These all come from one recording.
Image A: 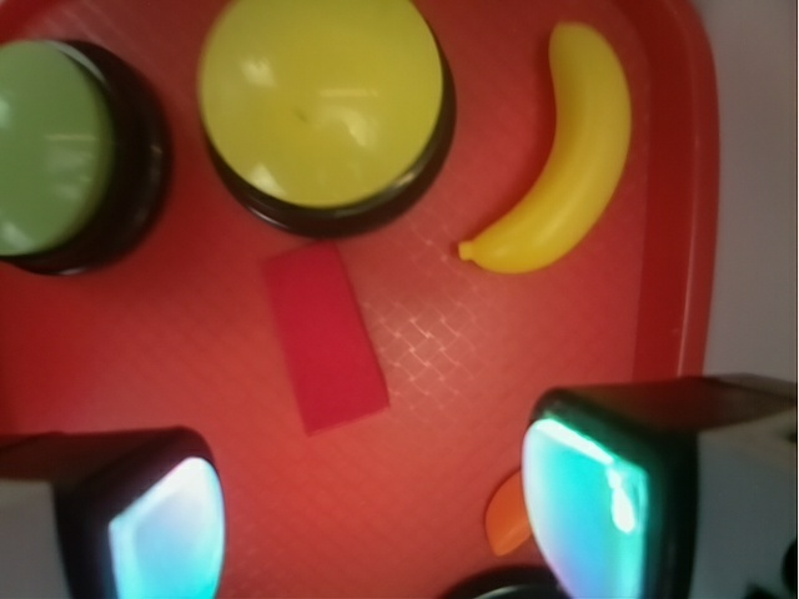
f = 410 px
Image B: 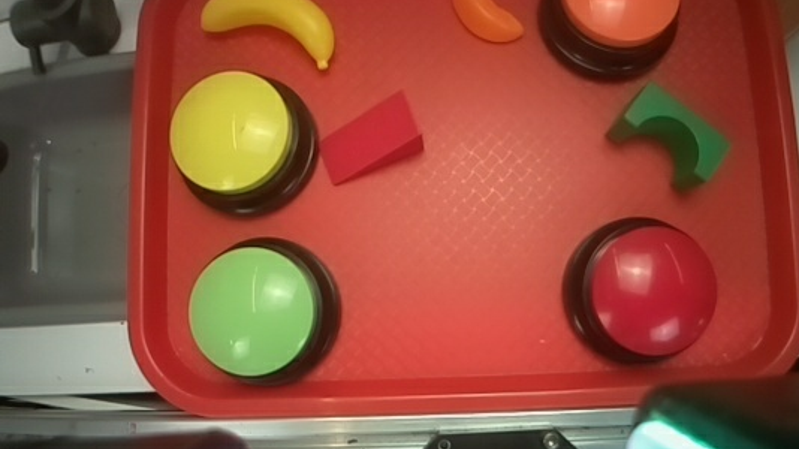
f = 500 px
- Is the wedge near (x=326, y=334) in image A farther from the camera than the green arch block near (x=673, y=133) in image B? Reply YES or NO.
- NO
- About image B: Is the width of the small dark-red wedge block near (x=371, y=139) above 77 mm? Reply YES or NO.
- NO
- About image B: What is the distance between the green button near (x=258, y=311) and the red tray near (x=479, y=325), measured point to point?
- 128 mm
